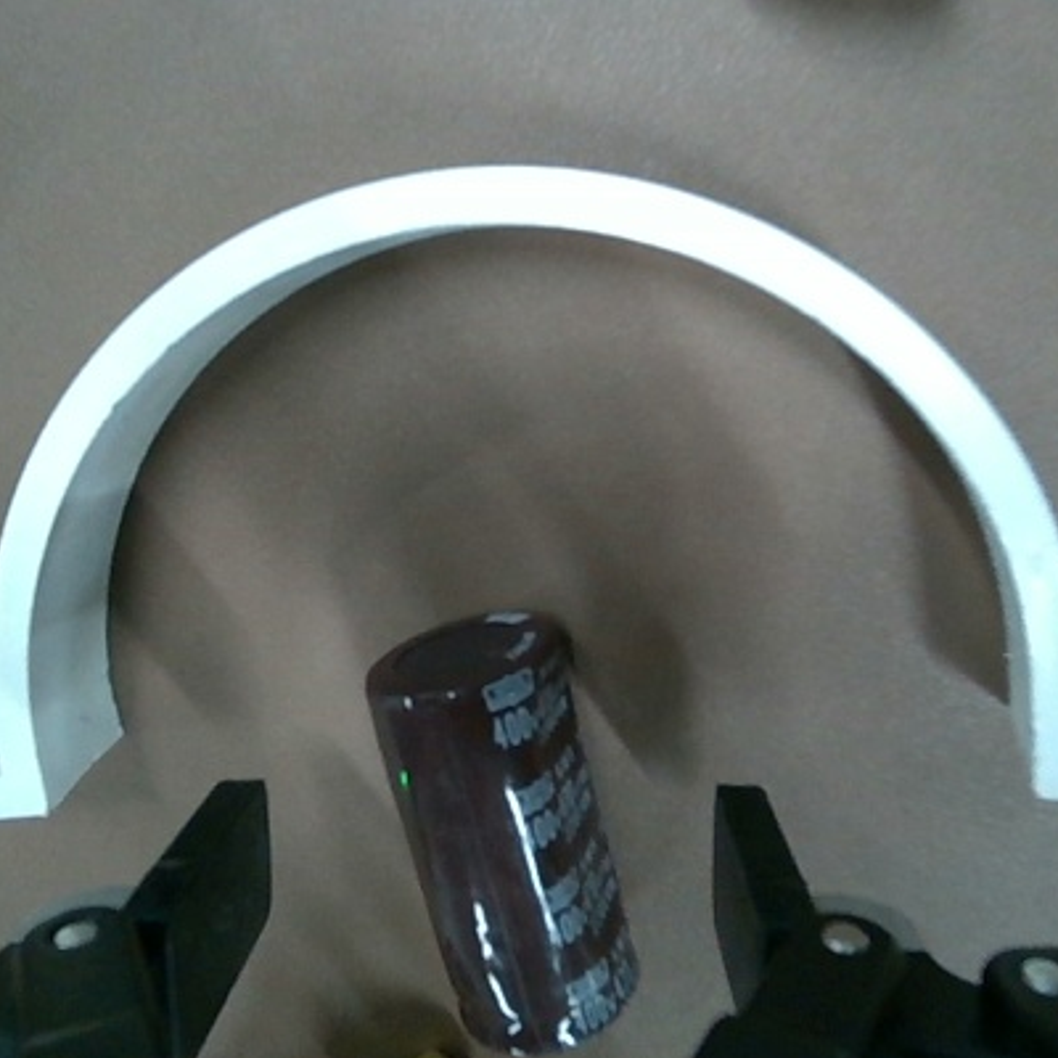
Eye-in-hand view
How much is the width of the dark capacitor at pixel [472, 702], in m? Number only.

0.028

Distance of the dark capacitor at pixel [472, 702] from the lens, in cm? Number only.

14.6

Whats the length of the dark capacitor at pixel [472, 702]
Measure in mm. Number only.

66

